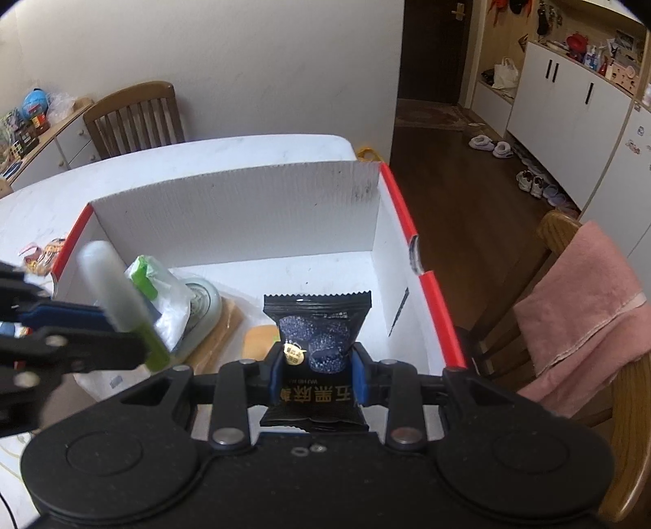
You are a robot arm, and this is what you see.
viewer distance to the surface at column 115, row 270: 10 cm.
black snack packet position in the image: column 317, row 326
